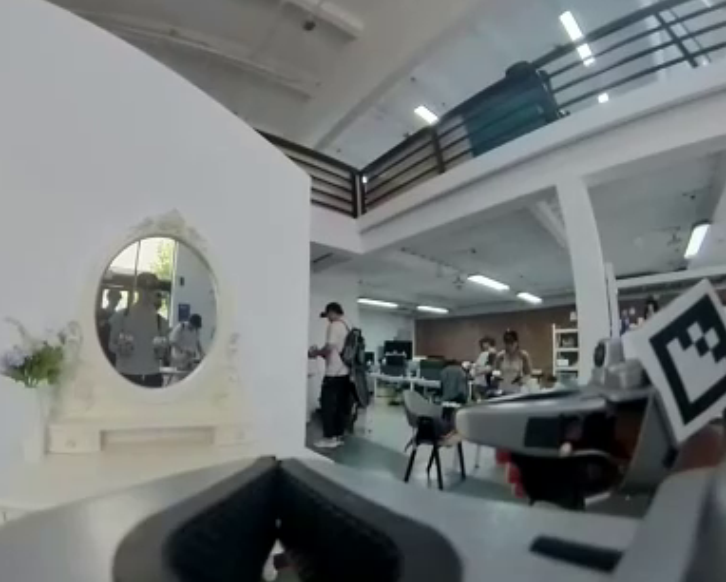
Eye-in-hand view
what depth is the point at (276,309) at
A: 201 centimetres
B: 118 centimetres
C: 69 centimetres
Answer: B
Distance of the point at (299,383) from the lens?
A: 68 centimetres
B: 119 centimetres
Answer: B
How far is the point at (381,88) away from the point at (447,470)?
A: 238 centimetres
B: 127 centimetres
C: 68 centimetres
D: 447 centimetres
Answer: D
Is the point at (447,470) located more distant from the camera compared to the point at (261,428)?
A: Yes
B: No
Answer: A
